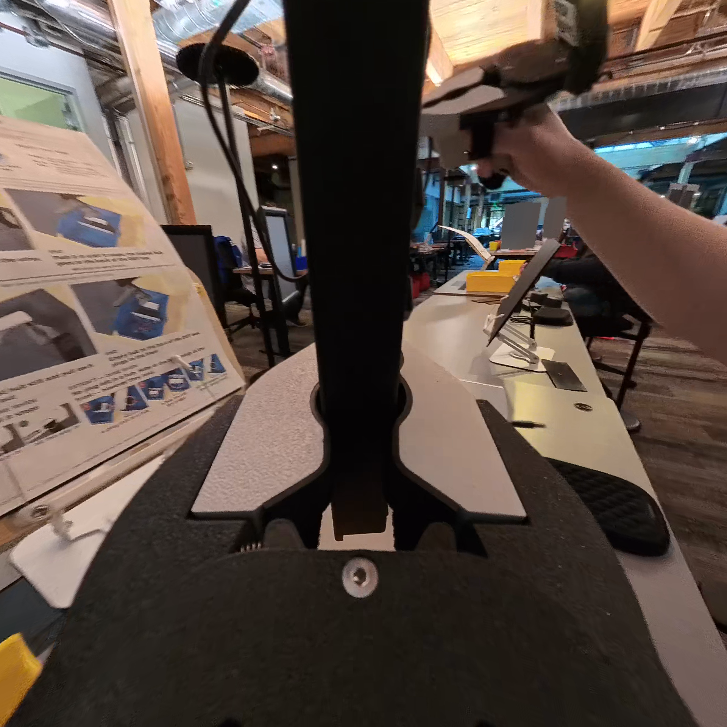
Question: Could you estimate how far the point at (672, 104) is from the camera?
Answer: About 13.5 ft.

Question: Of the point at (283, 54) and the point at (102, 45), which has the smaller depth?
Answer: The point at (102, 45).

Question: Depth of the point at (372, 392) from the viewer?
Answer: About 0.3 ft.

